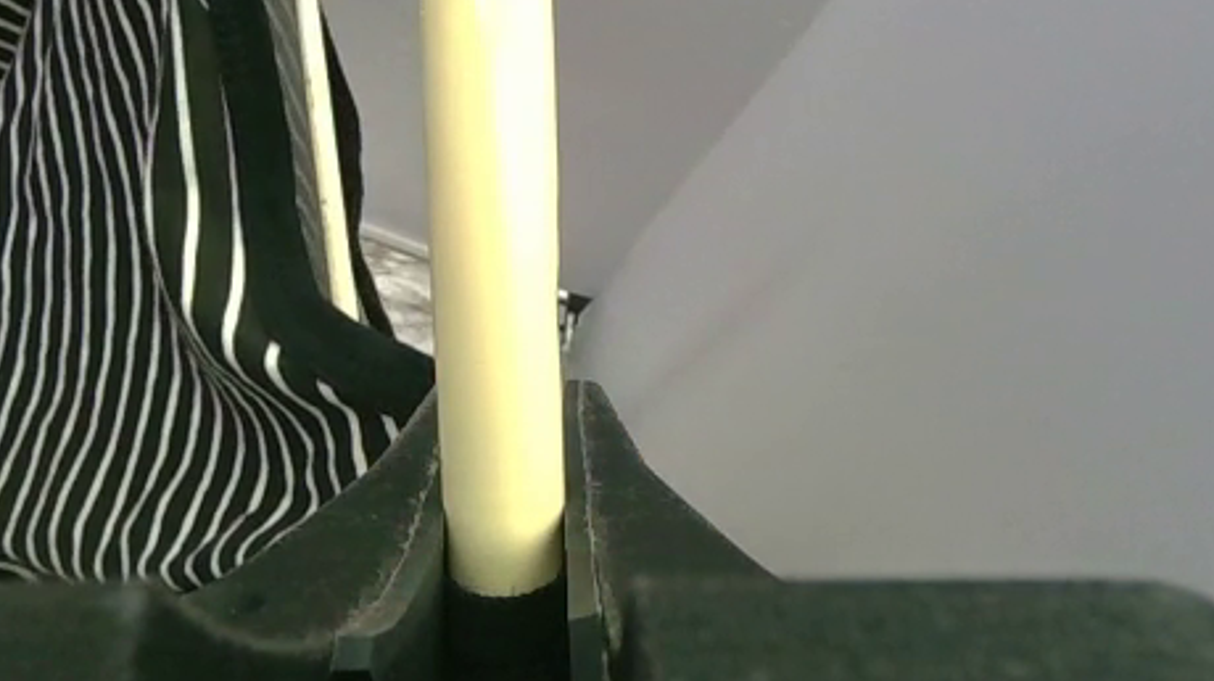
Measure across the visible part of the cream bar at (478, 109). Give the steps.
Real span ≈ 1.2 cm
Edges: (427, 112), (556, 106)
Apparent span = sqrt((556 - 427)^2 + (112 - 106)^2) = 129 px
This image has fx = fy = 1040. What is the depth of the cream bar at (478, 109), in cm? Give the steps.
Depth = focal length * real span / apparent span = 1040 * 1.2 / 129 = 9.7 cm
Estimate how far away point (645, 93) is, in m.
0.784
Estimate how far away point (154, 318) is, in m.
0.220
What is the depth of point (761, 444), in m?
0.602
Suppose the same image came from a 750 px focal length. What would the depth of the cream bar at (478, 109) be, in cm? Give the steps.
Depth = focal length * real span / apparent span = 750 * 1.2 / 129 = 7.0 cm
